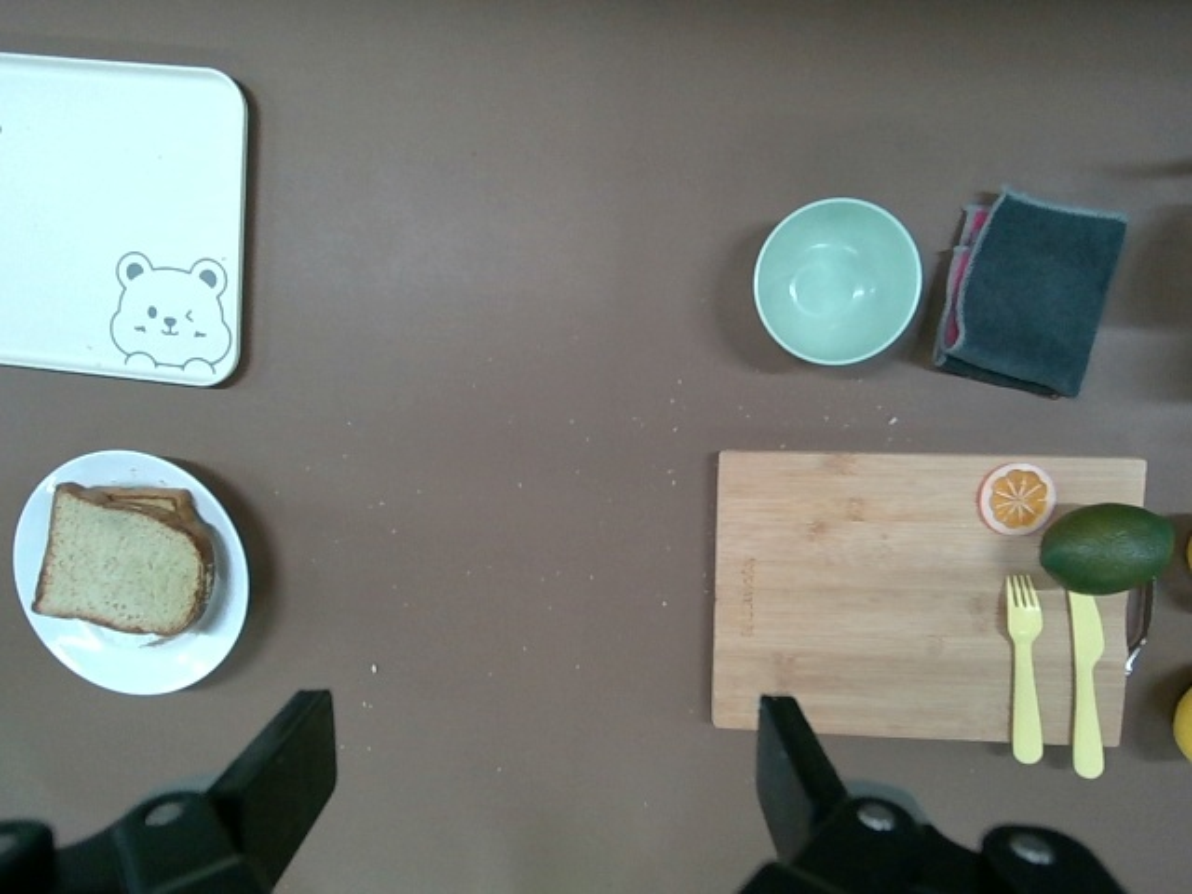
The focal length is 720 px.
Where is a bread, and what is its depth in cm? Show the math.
Position in the image: (131, 554)
Endpoints: (49, 540), (213, 572)
Apparent span = sqrt((213 - 49)^2 + (572 - 540)^2) = 167 px
Actual span: about 14.1 cm
Distance from the camera = focal length * actual span / apparent span = 720 * 14.1 / 167 = 60.8 cm
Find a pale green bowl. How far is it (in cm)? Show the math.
Position in the image: (839, 274)
Endpoints: (755, 281), (921, 281)
Apparent span = 921 - 755 = 166 px
Actual span: about 11.8 cm
Distance from the camera = focal length * actual span / apparent span = 720 * 11.8 / 166 = 51.2 cm
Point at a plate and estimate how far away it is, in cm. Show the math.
Position in the image: (121, 662)
Endpoints: (131, 451), (131, 693)
Apparent span = 693 - 451 = 242 px
Actual span: about 22.5 cm
Distance from the camera = focal length * actual span / apparent span = 720 * 22.5 / 242 = 66.9 cm
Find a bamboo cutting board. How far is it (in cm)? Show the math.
Position in the image: (863, 568)
Endpoints: (925, 735), (931, 454)
Apparent span = sqrt((931 - 925)^2 + (735 - 454)^2) = 281 px
Actual span: about 23.6 cm
Distance from the camera = focal length * actual span / apparent span = 720 * 23.6 / 281 = 60.5 cm
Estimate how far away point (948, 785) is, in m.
0.611
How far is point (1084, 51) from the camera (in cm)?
53.8
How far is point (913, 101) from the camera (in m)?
0.555
